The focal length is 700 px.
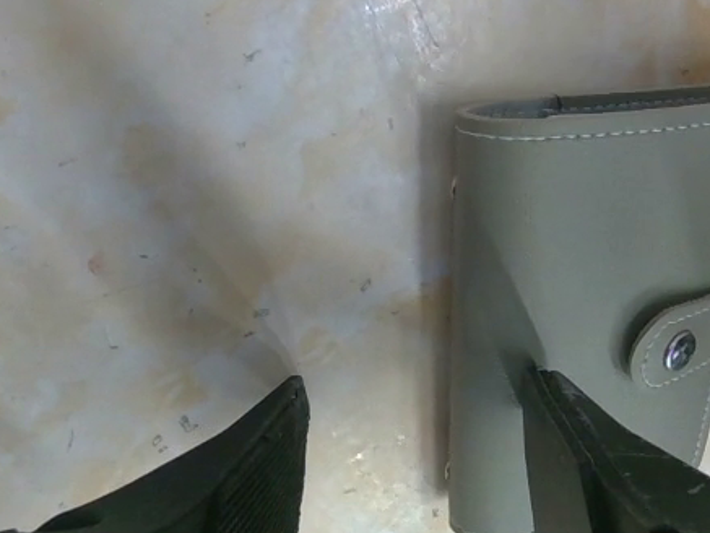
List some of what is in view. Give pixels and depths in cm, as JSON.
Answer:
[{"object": "table", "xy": [51, 151], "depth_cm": 12.0}, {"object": "holder", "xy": [605, 281], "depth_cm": 14.1}]

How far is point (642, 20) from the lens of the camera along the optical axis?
0.473 ft

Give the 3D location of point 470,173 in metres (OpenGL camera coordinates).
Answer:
(0.022, 0.018, -0.132)

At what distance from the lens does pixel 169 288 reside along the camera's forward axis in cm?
13.6

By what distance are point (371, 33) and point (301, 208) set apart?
0.114ft

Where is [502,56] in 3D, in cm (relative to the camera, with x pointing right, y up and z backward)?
(2.9, 4.1, -13.8)

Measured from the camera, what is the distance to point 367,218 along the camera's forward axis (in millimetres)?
143

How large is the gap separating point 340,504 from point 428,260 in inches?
2.58

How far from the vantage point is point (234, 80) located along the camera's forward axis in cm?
12.4

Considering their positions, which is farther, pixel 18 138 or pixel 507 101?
pixel 507 101

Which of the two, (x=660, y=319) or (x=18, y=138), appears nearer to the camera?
(x=18, y=138)

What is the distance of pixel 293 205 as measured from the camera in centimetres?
13.7

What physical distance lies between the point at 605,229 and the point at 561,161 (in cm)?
1.9

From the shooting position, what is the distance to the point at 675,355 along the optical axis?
0.15 meters

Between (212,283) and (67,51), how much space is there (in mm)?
47

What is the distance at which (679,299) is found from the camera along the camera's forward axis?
149mm

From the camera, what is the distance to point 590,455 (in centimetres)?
9.4

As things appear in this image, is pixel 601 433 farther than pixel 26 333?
No
